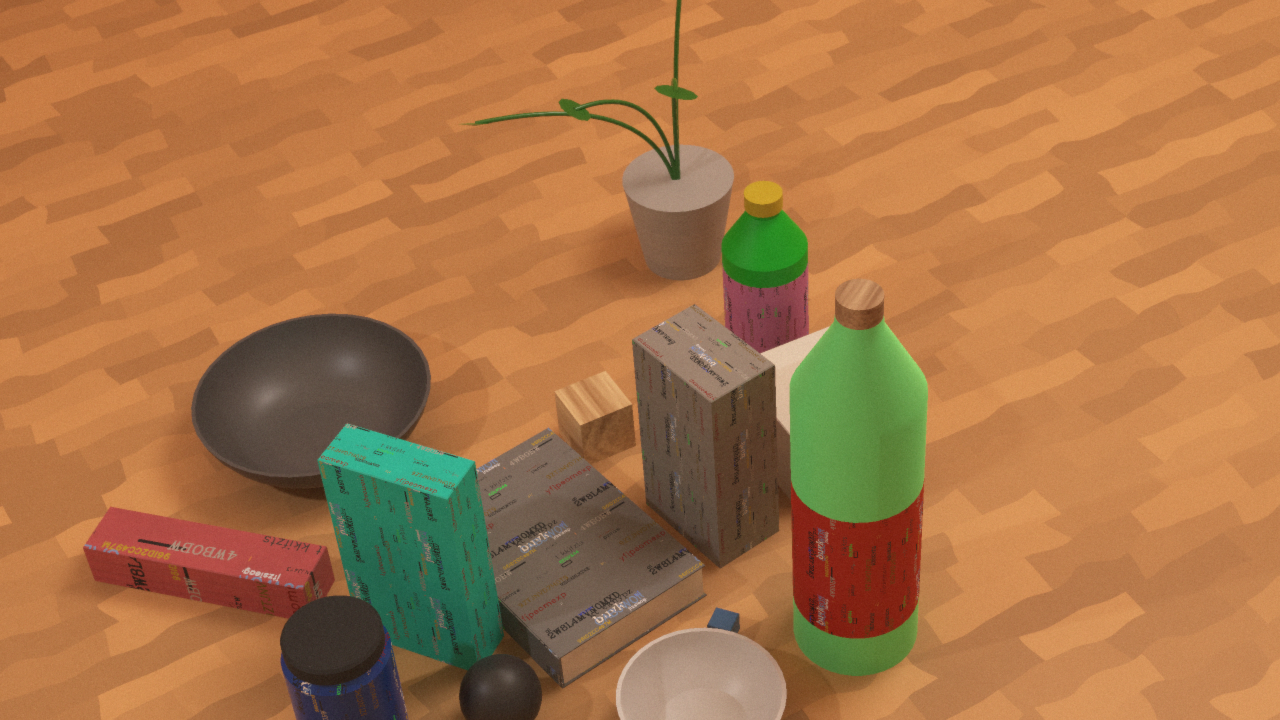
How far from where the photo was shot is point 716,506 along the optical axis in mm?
1431

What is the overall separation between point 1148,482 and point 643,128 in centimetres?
62.7

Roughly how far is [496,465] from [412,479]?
0.218 metres

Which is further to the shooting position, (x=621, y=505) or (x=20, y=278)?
(x=20, y=278)

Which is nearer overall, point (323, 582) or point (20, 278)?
point (323, 582)

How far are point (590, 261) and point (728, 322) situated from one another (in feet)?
0.639

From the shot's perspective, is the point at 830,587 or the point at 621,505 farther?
the point at 621,505

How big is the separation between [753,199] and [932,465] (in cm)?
24.7

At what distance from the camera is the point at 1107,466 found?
152.9 cm

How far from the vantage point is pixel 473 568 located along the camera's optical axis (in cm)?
136.1

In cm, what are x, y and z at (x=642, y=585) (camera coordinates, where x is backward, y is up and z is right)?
(-142.5, -16.1, 0.2)

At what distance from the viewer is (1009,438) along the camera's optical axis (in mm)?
1558

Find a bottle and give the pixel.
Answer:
(857, 489)

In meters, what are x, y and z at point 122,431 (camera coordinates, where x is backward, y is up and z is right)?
(-1.629, -0.058, -0.422)

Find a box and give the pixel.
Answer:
(208, 563)

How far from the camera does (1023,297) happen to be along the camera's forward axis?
168.2 cm

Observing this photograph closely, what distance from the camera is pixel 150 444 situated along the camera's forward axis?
1615 mm

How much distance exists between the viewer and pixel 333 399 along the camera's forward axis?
5.364 feet

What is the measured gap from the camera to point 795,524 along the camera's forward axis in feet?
4.384
